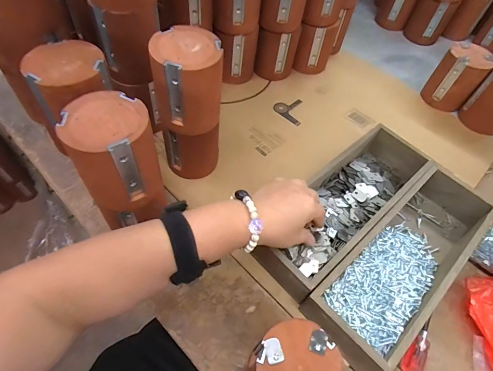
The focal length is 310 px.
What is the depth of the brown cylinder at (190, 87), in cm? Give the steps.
Edge pixels: (182, 25), (197, 135)
Actual span ≈ 13.1 cm
Span in the image = √((197 - 182)² + (135 - 25)²) = 111 px
Distance = focal length · actual span / span in the image = 310 · 13.1 / 111 = 36.6 cm
